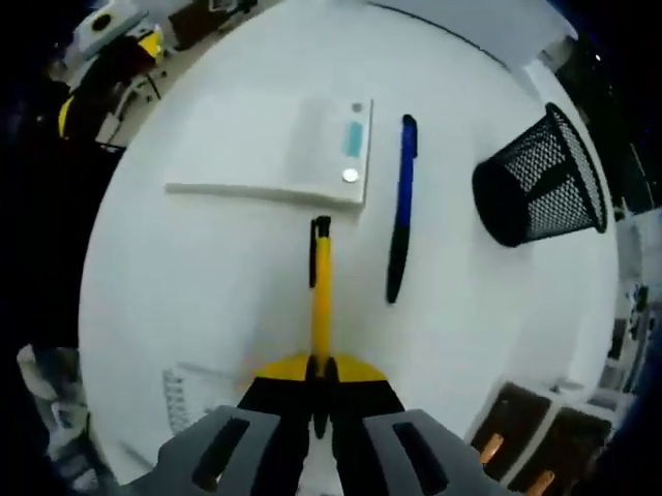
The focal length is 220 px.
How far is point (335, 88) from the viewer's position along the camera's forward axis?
14.9 cm

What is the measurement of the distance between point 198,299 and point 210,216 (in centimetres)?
5.5

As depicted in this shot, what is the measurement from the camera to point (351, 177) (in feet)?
0.392

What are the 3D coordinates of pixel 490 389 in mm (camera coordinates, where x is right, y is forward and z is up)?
(146, 124, -117)

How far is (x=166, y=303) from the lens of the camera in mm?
122

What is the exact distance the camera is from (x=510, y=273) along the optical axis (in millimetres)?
136

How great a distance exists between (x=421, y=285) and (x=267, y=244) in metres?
0.101

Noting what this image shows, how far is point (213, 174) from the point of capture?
0.118m

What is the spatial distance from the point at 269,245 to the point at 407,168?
10.4 cm

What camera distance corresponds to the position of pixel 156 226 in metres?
0.128

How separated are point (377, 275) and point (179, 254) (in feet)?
0.432

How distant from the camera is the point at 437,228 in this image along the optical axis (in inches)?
5.38

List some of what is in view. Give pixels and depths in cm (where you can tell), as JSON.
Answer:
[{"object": "blue pen", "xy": [401, 207], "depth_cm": 13.2}, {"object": "smooth white desk", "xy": [207, 300], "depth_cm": 12.4}, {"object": "slim yellow pen", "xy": [322, 305], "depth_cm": 11.7}, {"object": "black wire-mesh pen cup", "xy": [540, 181]}, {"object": "flat white notepad", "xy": [271, 145], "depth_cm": 12.1}]

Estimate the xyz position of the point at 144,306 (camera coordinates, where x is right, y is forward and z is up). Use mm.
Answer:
(-135, 120, -38)

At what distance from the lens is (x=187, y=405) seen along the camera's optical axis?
102 millimetres
